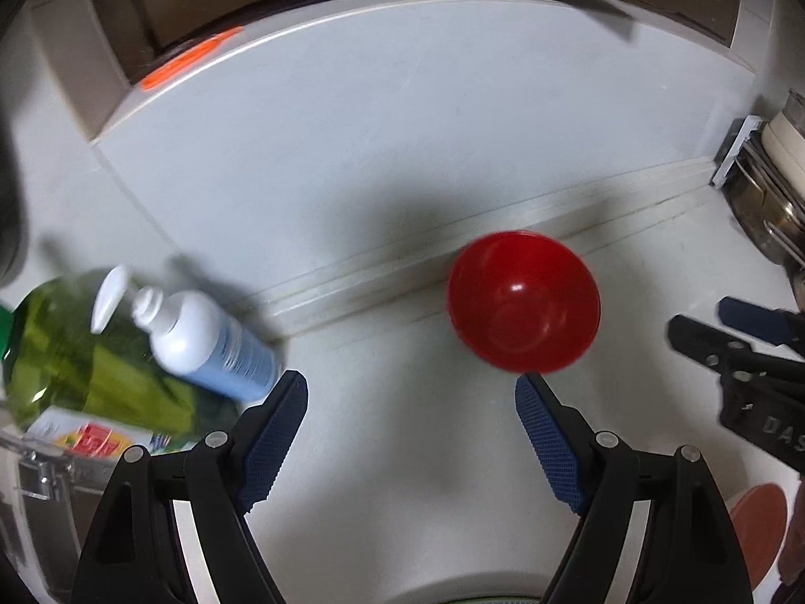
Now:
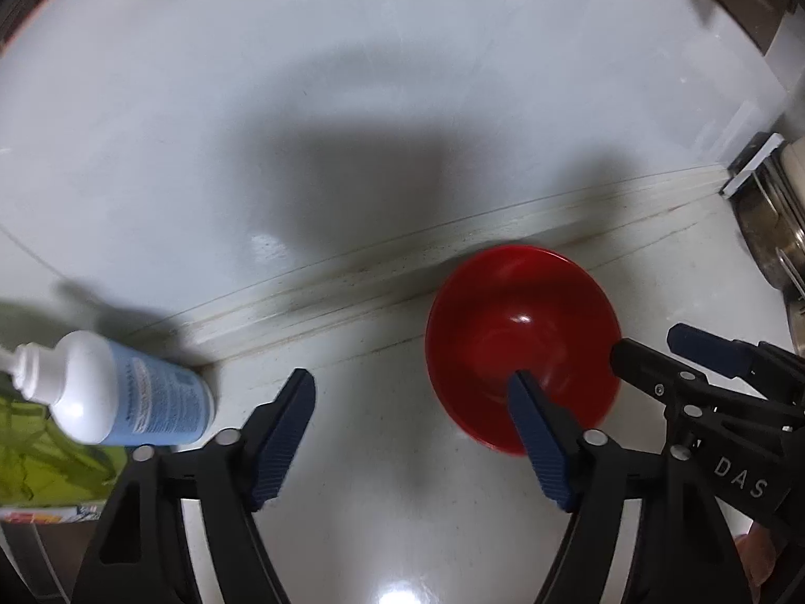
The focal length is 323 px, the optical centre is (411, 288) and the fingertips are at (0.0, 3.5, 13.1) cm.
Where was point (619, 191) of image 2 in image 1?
[609, 185]
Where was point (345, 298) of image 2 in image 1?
[388, 279]
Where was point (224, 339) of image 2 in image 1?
[295, 312]
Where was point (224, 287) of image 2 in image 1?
[299, 270]
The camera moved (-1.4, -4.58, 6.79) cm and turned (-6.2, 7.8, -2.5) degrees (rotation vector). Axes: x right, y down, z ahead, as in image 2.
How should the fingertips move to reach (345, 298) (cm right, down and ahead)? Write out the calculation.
In image 1: (388, 279)
Lens distortion: small
Without the rotation = (388, 279) rotated by (6.2, -7.8, 2.5) degrees = (344, 241)
Disparity in y = 241 − 298 = -57 px
Pixels from centre = 241 − 288 = -47 px
Depth = (focal length × move down − pixels from centre × move ahead) ÷ disparity = (323 × (-4.58) − (-47) × 6.79) ÷ (-57) = (-1479.34 − (-319.13)) ÷ (-57) = -1160.21 ÷ (-57) = 20.4 cm
Right of the camera = (x − centre x) × depth ÷ focal length = (345 − 411) × 20.4 ÷ 323 = -4.2 cm
Down from the camera = (y − centre y) × depth ÷ focal length = (298 − 288) × 20.4 ÷ 323 = 0.6 cm
Offset = (right, down, depth) − fingertips = (-4.2, 0.6, 20.4) − (0.0, 3.5, 13.1) = (-4.2, -2.9, 7.3) cm
Would the fingertips close on that exact spot? no
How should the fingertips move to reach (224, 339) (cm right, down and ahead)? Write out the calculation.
In image 1: (295, 312)
Lens distortion: too large to triangulate
Depth by eye ≈ 19.0 cm
Right of the camera ≈ -12.6 cm
Down from the camera ≈ 3.5 cm
Offset = (right, down, depth) − fingertips = (-12.6, 3.5, 19.0) − (0.0, 3.5, 13.1) = (-12.6, 0.0, 5.9) cm
Would the fingertips close on that exact spot? no
